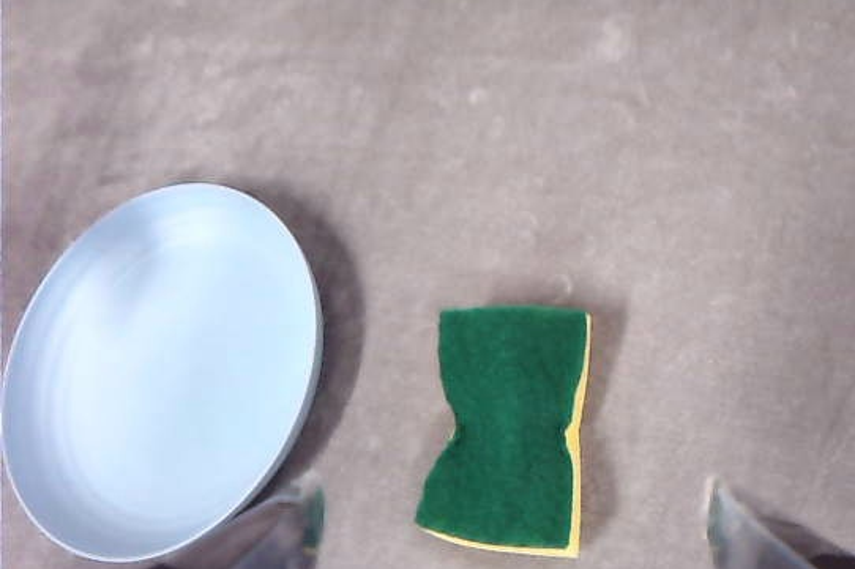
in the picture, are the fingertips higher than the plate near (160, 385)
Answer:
no
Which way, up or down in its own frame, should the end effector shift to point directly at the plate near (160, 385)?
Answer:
down
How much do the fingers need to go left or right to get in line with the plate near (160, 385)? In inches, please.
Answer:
left: 7.7 inches
